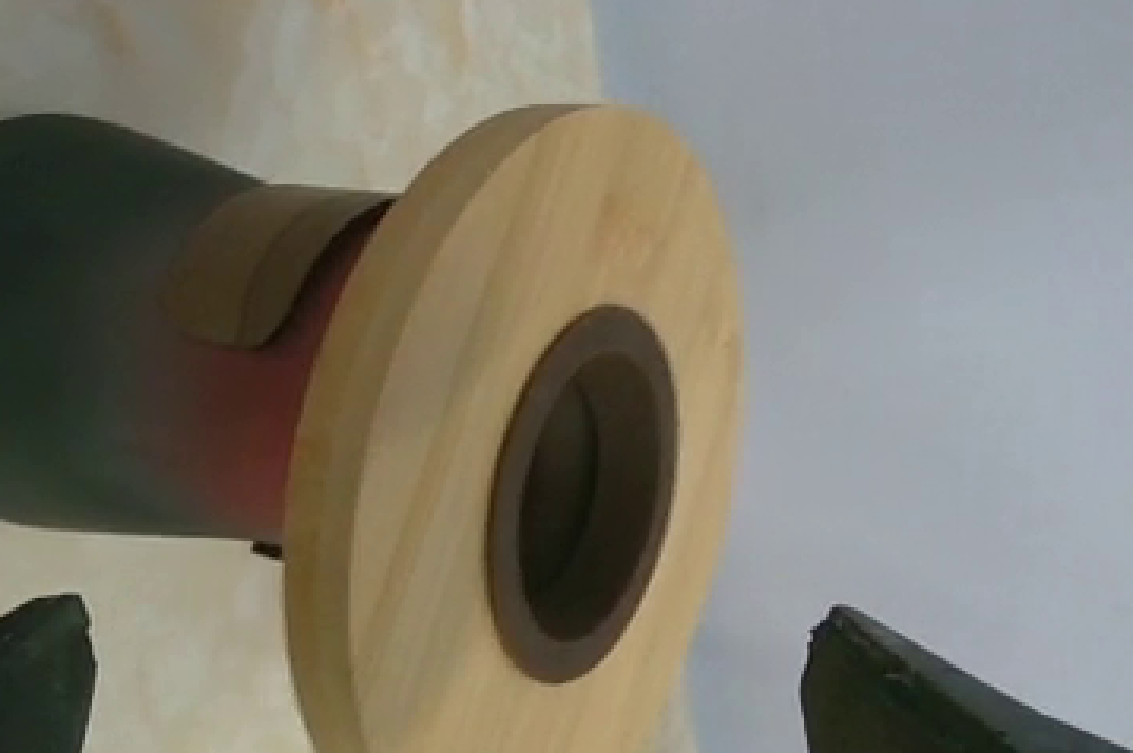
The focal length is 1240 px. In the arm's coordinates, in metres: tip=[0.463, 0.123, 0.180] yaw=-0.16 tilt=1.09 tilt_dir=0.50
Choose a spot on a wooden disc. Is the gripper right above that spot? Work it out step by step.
Wooden disc: at (552, 216)
Going straight down, the gripper lands at: (363, 618)
Gap right in the image ~ 0.038 m
Gap up in the image ~ 0.047 m
Image right, in the arm's axes = (cos(yaw), sin(yaw)) = (cos(-0.16), sin(-0.16)) = (0.987, -0.159)
Image up, in the arm's axes = (-sin(yaw), cos(yaw)) = (0.159, 0.987)
Move = gap right * image right + gap up * image up = 0.038 * (0.987, -0.159) + 0.047 * (0.159, 0.987) = (0.045, 0.040) m
Target = tip + move = (0.463, 0.123) + (0.045, 0.040) = (0.508, 0.163) m
Length of the move = sqrt(0.045**2 + 0.040**2) = 0.060 m
Lined up (within 0.02 m)? 0.060 >= 0.02, so no
